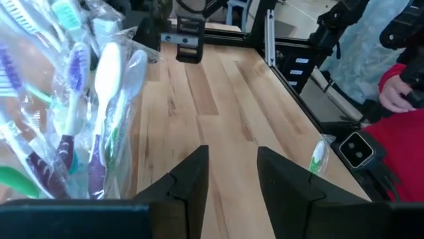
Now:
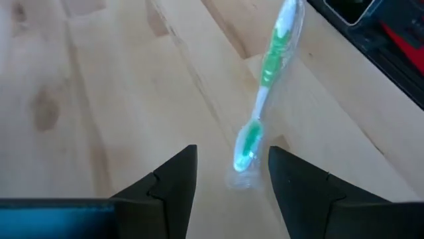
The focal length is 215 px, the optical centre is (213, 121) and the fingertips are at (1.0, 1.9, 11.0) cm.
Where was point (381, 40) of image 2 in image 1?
[369, 180]
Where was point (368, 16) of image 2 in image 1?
[363, 166]
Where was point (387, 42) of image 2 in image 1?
[373, 182]
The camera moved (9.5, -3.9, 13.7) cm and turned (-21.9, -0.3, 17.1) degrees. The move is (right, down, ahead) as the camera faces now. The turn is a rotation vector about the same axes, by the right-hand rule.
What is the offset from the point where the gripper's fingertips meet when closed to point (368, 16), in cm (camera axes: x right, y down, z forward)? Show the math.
Match in image 1: (363, 166)
Lens distortion: small
With the camera's turn undone = (363, 166) rotated by (21.9, 0.3, -17.1) degrees = (364, 36)
Disparity in y = 36 - 16 = 20 px
Pixels from centre = 36 - 121 = -85 px
Depth = (focal length · move down - pixels from centre · move ahead) / disparity = (215 · (-3.9) - (-85) · 13.7) / 20 = (-838.5 - (-1164.5)) / 20 = 326 / 20 = 16.3 cm
Right of the camera ≈ 11.9 cm
Down from the camera ≈ -8.0 cm
From the fingertips = (right, down, depth) - fingertips = (11.9, -8.0, 16.3) - (1.0, 1.9, 11.0) = (10.9, -9.9, 5.3) cm
Between the fingers? no
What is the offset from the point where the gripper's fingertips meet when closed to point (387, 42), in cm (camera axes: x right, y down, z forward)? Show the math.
Match in image 1: (373, 182)
Lens distortion: small, but the point shifts too little to triangulate reliably
Estimated depth ≈ 17.3 cm
Right of the camera ≈ 14.2 cm
Down from the camera ≈ -6.5 cm
From the fingertips = (right, down, depth) - fingertips = (14.2, -6.5, 17.3) - (1.0, 1.9, 11.0) = (13.2, -8.4, 6.3) cm
Between the fingers? no
